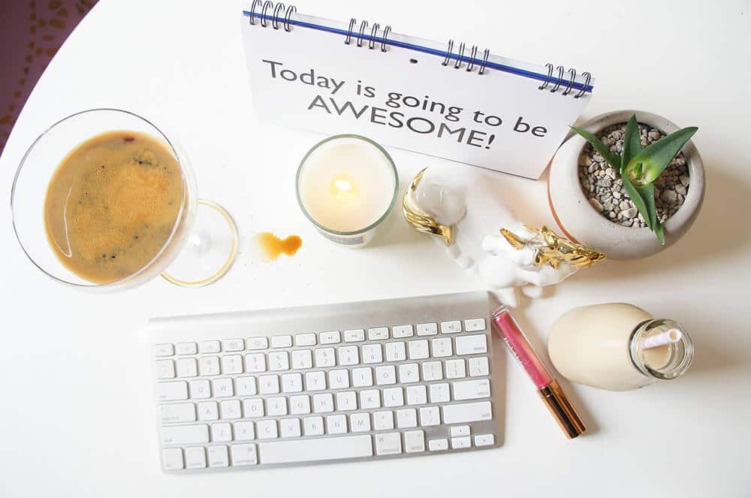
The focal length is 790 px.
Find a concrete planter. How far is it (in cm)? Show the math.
Location: (601, 226)
Endpoints: (547, 187), (701, 205)
Size in the image = √((701 − 547)² + (205 − 187)²) = 155 px
Actual size ≈ 11.4 cm
Depth = focal length × actual size ÷ size in the image = 790 × 11.4 ÷ 155 = 58.1 cm
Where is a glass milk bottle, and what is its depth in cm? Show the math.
Location: (618, 346)
Endpoints: (547, 342), (693, 352)
Size in the image = √((693 − 547)² + (352 − 342)²) = 146 px
Actual size ≈ 10.8 cm
Depth = focal length × actual size ÷ size in the image = 790 × 10.8 ÷ 146 = 58.4 cm
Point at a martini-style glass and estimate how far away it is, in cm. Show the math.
Location: (186, 237)
Endpoints: (19, 165), (233, 258)
Size in the image = √((233 − 19)² + (258 − 165)²) = 233 px
Actual size ≈ 17.6 cm
Depth = focal length × actual size ÷ size in the image = 790 × 17.6 ÷ 233 = 59.7 cm
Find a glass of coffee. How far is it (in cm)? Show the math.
Location: (116, 206)
Endpoints: (19, 165), (233, 255)
Size in the image = √((233 − 19)² + (255 − 165)²) = 232 px
Actual size ≈ 17.4 cm
Depth = focal length × actual size ÷ size in the image = 790 × 17.4 ÷ 232 = 59.2 cm
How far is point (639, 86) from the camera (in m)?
0.669
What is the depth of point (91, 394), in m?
0.664
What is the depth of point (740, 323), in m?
0.654
